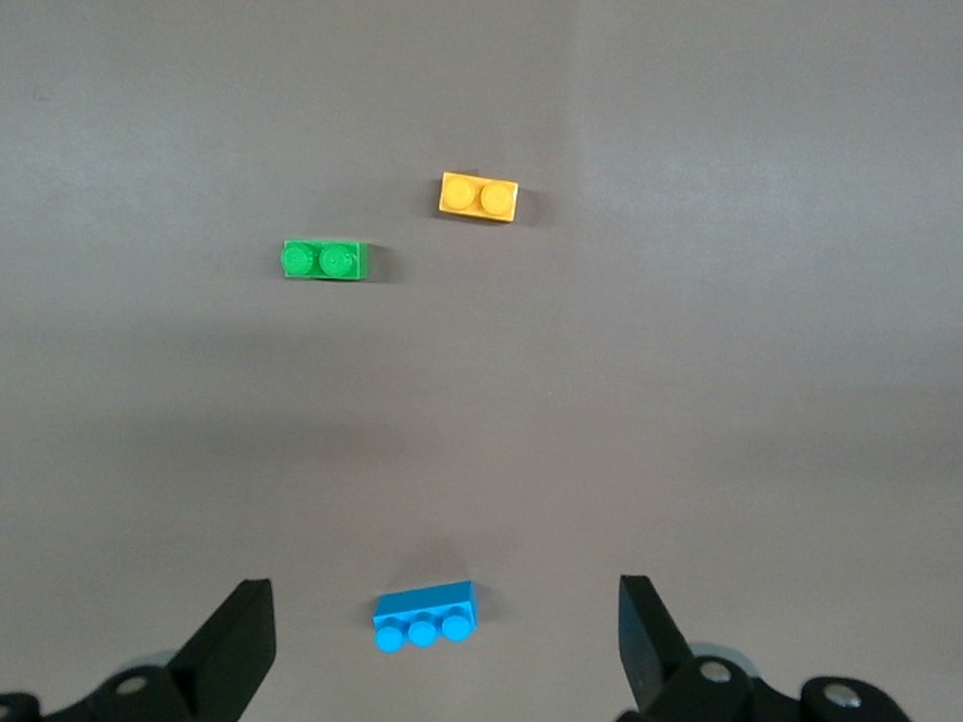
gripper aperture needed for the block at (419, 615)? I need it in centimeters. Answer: 5.3 cm
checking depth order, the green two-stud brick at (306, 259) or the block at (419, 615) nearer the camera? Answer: the green two-stud brick
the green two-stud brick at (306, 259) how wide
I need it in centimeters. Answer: 3.1 cm
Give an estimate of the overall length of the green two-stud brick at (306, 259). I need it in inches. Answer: 2.7 in
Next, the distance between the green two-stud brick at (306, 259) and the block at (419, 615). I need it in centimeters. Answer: 34.4 cm
